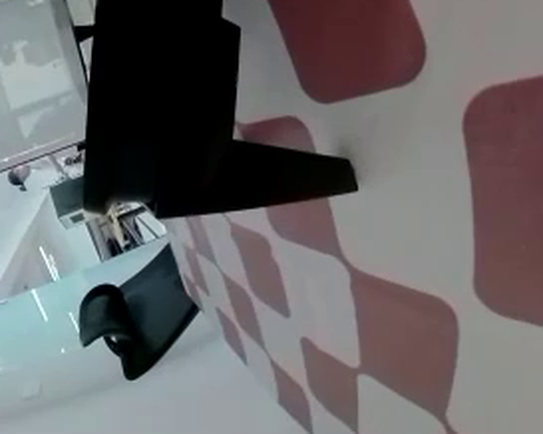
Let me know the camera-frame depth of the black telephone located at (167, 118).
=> 91 millimeters
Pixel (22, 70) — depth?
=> 1371 millimeters
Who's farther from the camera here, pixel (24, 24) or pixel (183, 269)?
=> Pixel (24, 24)
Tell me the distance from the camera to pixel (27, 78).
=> 1402 millimeters
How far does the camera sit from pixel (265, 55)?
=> 145 millimeters
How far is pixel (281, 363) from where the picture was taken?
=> 330 millimeters
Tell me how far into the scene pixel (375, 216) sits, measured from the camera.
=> 148 millimeters
